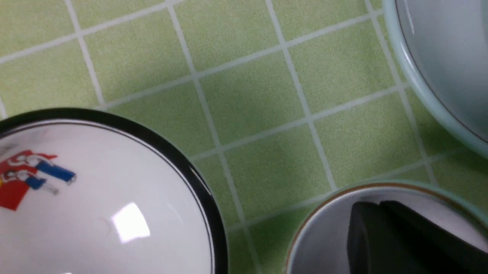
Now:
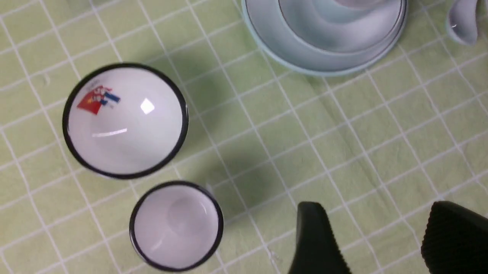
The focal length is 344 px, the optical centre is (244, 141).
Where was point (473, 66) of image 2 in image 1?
out of view
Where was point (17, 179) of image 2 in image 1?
out of view
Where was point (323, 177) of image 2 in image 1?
out of view
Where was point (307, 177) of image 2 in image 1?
out of view
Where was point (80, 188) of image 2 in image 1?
out of view
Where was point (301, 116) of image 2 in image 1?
out of view
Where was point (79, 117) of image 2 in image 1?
out of view
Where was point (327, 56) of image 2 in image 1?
out of view
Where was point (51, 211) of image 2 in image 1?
out of view
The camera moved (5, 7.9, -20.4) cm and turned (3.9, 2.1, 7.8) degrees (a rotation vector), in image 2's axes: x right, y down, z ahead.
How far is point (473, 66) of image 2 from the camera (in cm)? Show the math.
Match in image 1: out of view, so can't triangulate
Estimated depth ≈ 39.6 cm
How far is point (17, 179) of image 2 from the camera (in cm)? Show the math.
Match in image 1: out of view, so can't triangulate
Estimated depth ≈ 35.1 cm
